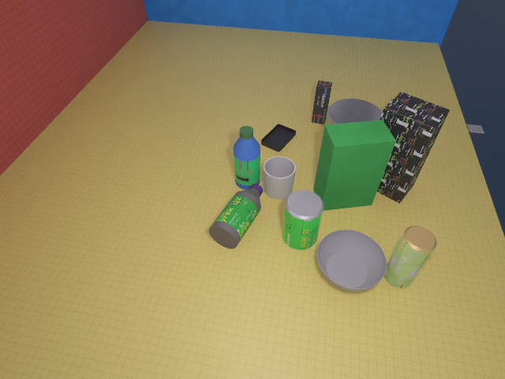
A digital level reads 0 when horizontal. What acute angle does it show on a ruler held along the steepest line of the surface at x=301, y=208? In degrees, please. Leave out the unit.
0

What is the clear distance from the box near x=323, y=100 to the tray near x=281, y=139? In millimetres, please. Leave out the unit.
72

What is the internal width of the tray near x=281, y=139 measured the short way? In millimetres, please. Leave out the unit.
57

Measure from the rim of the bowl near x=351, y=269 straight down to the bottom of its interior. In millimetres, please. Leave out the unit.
45

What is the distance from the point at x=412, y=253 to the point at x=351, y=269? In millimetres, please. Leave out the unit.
141

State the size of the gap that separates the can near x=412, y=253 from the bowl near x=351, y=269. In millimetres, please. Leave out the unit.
6

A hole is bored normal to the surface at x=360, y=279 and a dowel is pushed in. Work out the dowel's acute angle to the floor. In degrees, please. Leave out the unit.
89

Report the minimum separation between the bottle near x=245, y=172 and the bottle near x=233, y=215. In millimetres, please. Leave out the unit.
20

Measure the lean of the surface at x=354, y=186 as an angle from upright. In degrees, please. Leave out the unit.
0

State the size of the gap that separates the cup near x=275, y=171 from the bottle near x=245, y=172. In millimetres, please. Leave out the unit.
12

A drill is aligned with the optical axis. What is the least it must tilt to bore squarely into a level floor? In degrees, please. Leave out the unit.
43

